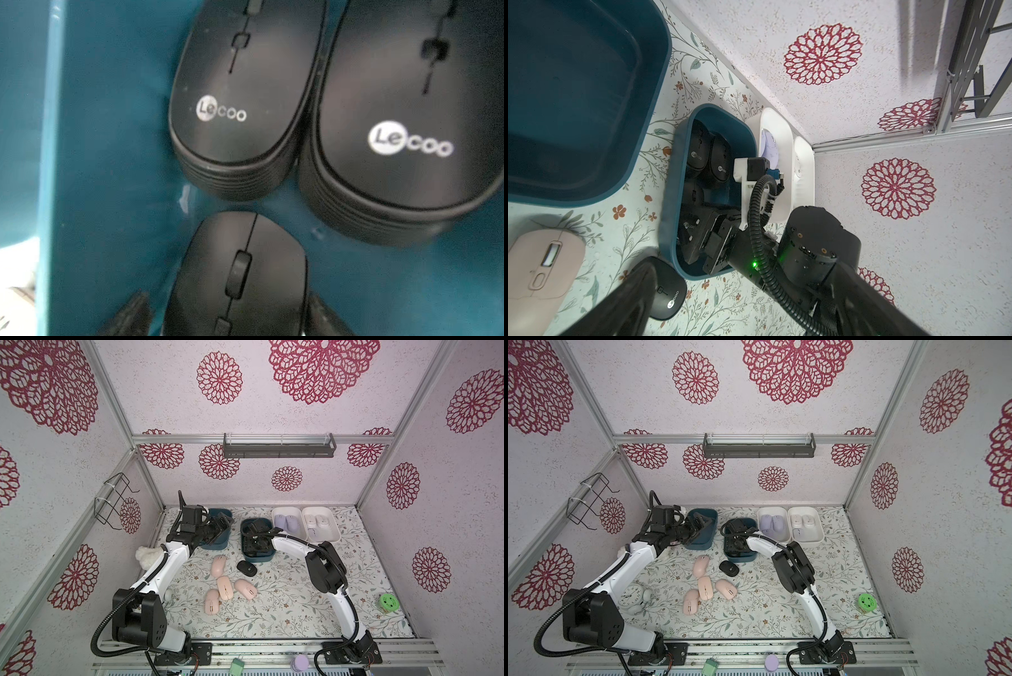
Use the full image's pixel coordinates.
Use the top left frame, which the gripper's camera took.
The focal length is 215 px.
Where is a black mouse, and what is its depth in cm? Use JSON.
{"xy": [236, 295], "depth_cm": 8.9}
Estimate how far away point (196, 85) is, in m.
0.09
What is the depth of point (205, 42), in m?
0.10
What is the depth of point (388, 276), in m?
0.09
